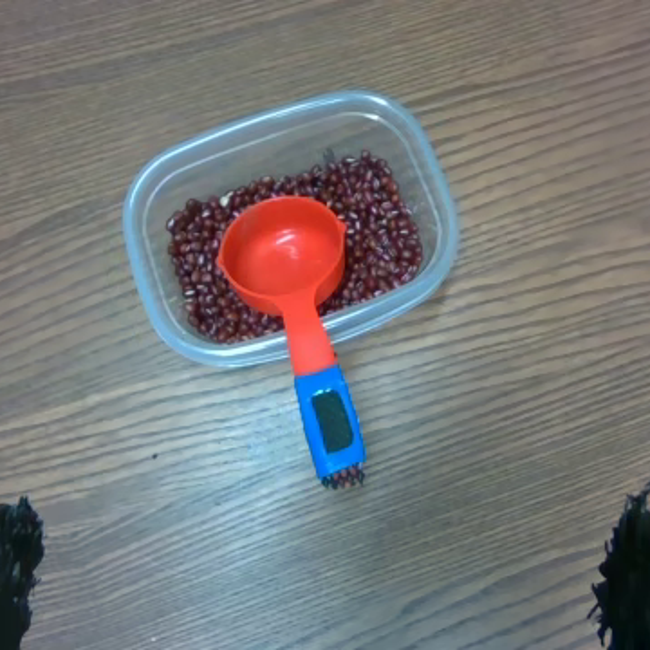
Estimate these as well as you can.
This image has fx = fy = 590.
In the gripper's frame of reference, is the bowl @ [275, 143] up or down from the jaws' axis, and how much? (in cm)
Go 2.9 cm up.

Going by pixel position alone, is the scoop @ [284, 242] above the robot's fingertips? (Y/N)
Y.

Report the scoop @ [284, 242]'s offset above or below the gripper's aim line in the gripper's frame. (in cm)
Move the gripper 2.3 cm down.

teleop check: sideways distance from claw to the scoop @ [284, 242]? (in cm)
That's 2.6 cm to the left.

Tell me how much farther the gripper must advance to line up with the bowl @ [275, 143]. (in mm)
Roughly 248 mm ahead of the tips.

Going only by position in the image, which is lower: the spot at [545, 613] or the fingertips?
The spot at [545, 613] is lower in the image.

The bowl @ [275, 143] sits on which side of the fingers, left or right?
Should be left.

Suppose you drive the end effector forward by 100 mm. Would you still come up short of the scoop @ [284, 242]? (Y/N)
Y

